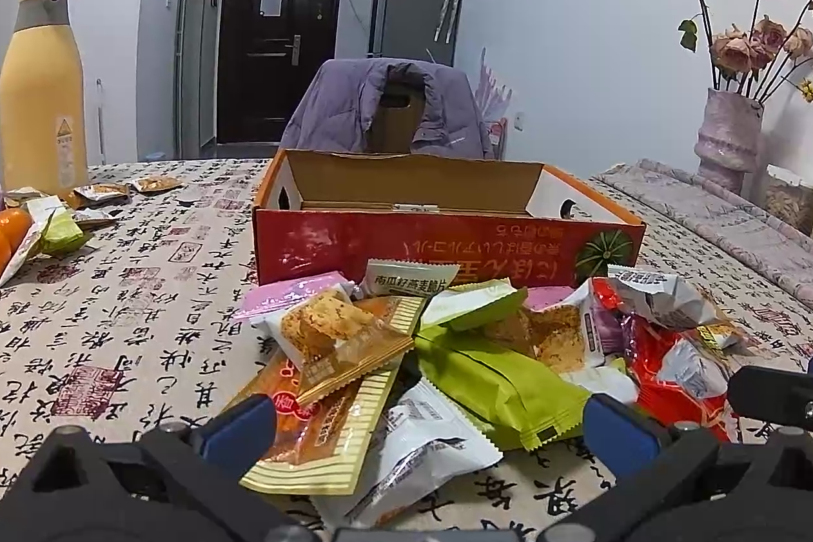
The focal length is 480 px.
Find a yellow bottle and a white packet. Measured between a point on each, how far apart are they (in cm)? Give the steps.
Yellow bottle: pixel (42, 72), depth ≈ 42.7 cm
White packet: pixel (386, 276), depth ≈ 30.3 cm
Gap in the image plane ≈ 54.4 cm
Depth gap = 42.7 − 30.3 = 12.4 cm
Distance = √(gap in the image plane² + depth gap²) = √(54.4² + 12.4²) = 55.8 cm
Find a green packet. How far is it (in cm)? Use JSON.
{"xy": [529, 407], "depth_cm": 20.9}
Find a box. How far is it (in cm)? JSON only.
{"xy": [525, 224], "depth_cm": 36.5}
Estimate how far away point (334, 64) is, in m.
1.260
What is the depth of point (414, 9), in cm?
282.1
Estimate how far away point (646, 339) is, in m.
0.278
